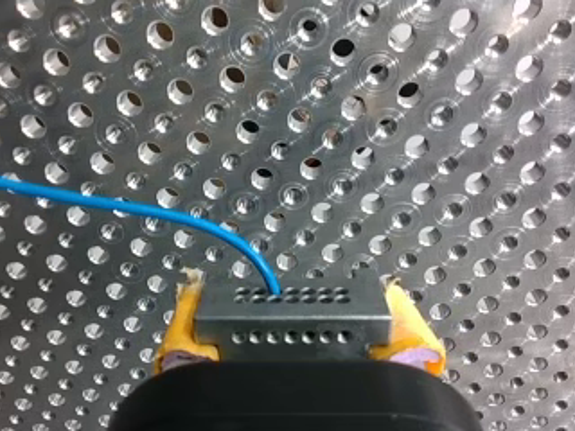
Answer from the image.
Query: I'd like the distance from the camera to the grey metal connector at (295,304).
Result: 11.7 centimetres
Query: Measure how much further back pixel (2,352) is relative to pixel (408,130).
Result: 6.8 centimetres
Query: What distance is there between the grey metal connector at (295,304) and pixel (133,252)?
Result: 13.7 centimetres
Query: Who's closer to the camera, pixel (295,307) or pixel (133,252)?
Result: pixel (295,307)
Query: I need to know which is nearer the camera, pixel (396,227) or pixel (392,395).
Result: pixel (392,395)
